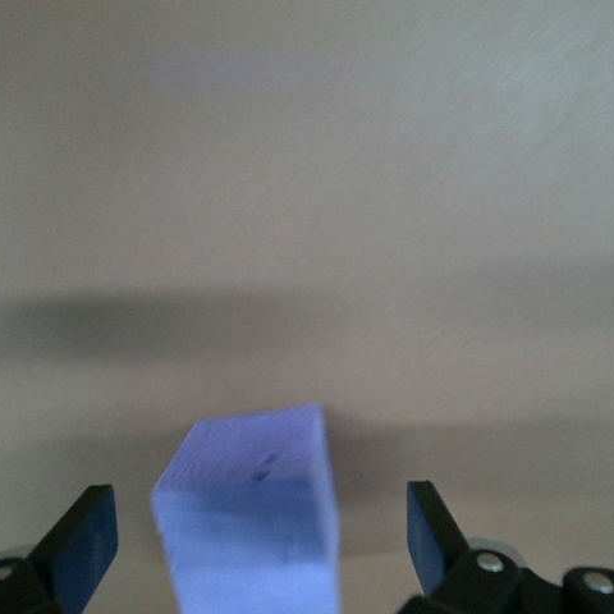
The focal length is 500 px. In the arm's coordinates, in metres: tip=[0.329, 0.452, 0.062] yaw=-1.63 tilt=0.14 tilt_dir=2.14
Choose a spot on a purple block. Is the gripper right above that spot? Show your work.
Purple block: pixel (255, 512)
Going straight down, the gripper lands at: (263, 489)
Error right in the picture ≈ -0.002 m
Error up in the picture ≈ -0.005 m
Picture right, in the arm's axes = (cos(yaw), sin(yaw)) = (cos(-1.63), sin(-1.63)) = (-0.059, -0.998)
Picture up, in the arm's axes = (-sin(yaw), cos(yaw)) = (0.998, -0.059)
Move = error right × picture right + error up × picture up = -0.002 × (-0.059, -0.998) + (-0.005) × (0.998, -0.059) = (-0.005, 0.002) m
Goal = tip + move = (0.329, 0.452) + (-0.005, 0.002) = (0.324, 0.454) m
Distance to move = √((-0.005)² + 0.002²) = 0.005 m
Lined up (within 0.02 m)? 0.005 < 0.02, so yes
